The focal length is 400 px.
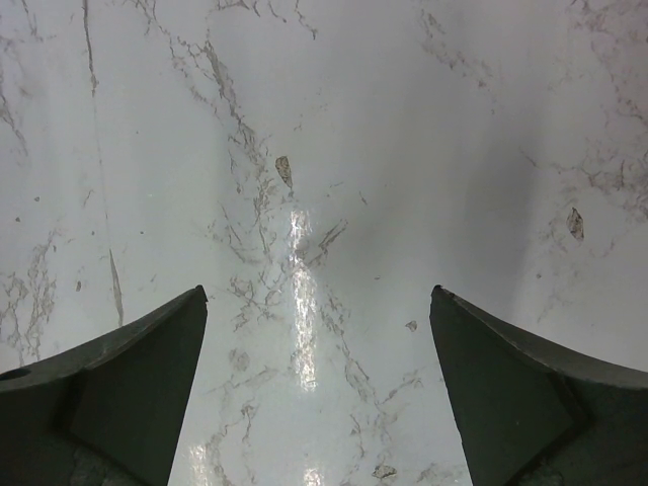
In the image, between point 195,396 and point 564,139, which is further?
point 195,396

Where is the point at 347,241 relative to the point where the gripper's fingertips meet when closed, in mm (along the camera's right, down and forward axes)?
(14, -22, 39)

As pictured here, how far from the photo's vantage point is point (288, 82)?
18.4cm

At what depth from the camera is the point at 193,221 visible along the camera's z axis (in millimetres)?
211

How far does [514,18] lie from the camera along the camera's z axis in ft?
0.50

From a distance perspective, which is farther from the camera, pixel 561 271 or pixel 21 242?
pixel 21 242

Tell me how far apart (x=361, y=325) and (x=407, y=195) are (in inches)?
2.61

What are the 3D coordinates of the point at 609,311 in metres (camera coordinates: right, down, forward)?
(0.118, 0.028, 0.161)

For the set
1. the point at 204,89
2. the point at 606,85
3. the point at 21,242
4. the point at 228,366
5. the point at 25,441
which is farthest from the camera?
the point at 21,242

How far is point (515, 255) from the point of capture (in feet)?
0.55

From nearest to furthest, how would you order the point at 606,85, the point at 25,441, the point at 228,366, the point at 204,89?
the point at 25,441 < the point at 606,85 < the point at 204,89 < the point at 228,366

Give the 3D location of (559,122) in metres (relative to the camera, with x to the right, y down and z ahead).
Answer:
(0.094, -0.048, 0.155)

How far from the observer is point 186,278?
0.718 feet

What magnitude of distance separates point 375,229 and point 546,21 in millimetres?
105

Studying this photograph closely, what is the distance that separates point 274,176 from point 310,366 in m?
0.10

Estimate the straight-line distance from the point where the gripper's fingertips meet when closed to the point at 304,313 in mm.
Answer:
55

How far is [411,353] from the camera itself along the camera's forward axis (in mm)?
188

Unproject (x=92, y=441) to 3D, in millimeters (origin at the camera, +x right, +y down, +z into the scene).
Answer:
(-45, 39, 77)

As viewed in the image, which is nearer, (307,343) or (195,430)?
(307,343)

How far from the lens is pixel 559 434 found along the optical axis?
70 millimetres

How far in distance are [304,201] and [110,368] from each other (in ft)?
0.41

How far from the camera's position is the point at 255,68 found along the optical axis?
187 millimetres

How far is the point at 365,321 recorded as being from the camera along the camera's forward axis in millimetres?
193

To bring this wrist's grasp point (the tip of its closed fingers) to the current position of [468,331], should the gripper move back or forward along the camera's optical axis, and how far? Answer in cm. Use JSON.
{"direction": "back", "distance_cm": 3.5}

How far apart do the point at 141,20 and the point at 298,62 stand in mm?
90

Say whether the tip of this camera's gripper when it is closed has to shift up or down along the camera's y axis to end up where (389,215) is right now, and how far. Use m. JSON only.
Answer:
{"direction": "up", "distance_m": 0.034}

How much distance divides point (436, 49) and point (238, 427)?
0.22 m
